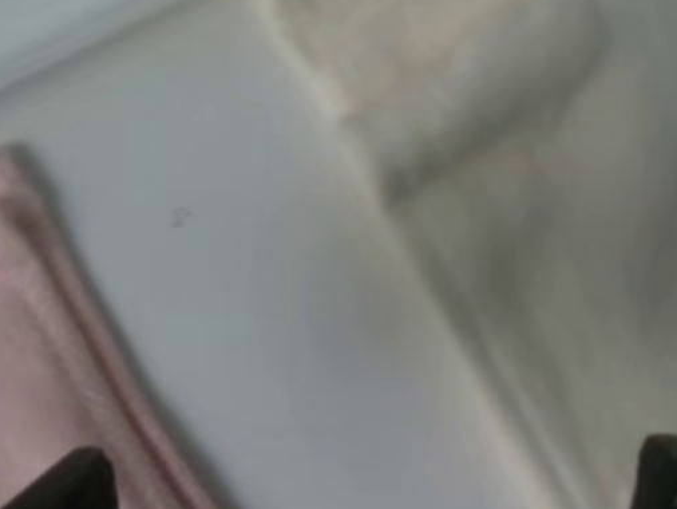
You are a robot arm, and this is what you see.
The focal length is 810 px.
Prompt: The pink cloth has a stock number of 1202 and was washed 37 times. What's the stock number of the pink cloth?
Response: The pink cloth's stock number is 1202.

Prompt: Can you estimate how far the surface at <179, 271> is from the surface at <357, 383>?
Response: 4.5 centimetres.

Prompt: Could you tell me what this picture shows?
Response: It's a blurry close-up of a pink cloth and a cream-coloured cloth lying on a pale grey surface, with dark gripper tips at the bottom corners.

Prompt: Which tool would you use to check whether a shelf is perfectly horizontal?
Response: A spirit level

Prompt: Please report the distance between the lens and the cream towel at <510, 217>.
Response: 17.7 centimetres.

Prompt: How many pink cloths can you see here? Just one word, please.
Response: One

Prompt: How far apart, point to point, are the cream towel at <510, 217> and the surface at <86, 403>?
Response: 9.7 centimetres.

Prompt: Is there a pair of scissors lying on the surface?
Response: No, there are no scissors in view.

